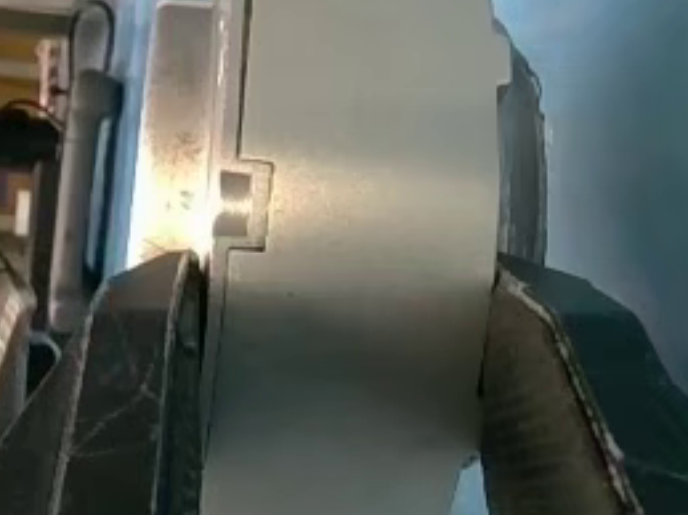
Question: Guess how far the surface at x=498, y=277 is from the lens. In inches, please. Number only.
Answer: 3.6

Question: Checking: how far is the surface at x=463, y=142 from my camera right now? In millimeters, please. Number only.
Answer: 91

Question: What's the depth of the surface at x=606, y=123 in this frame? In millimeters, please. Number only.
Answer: 160

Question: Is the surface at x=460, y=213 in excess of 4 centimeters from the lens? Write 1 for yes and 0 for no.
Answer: 1

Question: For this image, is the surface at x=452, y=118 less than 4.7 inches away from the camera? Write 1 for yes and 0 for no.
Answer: 1

